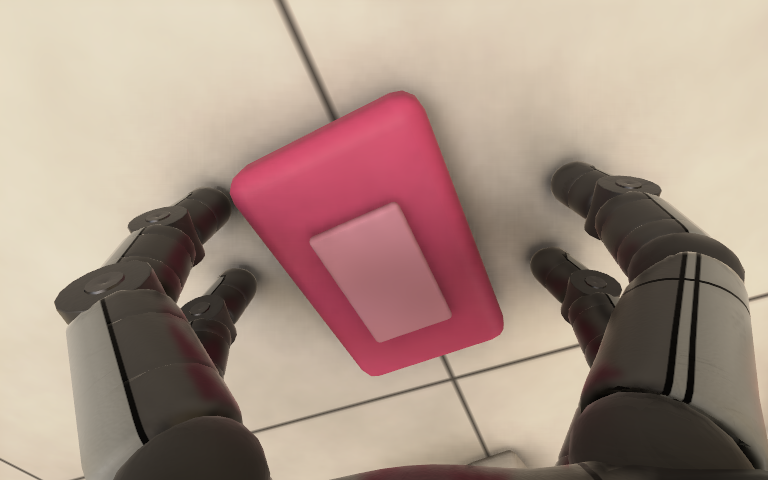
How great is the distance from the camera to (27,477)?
23.4cm

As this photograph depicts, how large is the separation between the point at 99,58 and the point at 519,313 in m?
0.191

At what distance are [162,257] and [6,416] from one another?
22.5cm

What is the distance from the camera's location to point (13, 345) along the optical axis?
0.167 m

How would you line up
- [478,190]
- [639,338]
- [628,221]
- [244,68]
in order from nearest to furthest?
[639,338]
[628,221]
[244,68]
[478,190]

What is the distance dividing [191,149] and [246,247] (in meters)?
0.043

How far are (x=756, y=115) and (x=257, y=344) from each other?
0.226 m

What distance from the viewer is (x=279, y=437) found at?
21.5 centimetres

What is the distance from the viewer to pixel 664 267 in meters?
0.064

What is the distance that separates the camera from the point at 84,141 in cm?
11.7

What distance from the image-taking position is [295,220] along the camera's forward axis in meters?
0.111

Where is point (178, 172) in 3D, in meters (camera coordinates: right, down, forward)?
(-0.076, -0.025, 0.124)

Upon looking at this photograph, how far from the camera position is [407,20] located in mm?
101

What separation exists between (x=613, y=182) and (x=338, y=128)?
0.084 metres

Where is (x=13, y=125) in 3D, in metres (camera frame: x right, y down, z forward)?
(-0.127, -0.039, 0.114)

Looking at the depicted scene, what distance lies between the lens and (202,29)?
0.101m

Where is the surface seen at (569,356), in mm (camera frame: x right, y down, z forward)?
(101, 63, 182)

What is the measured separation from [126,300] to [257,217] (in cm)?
4.9

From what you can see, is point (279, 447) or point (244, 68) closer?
point (244, 68)

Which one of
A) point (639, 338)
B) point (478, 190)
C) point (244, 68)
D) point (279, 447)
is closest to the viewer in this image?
point (639, 338)

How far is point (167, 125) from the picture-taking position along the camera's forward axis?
0.115 metres

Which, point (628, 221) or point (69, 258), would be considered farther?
point (69, 258)

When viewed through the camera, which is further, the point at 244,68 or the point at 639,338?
the point at 244,68
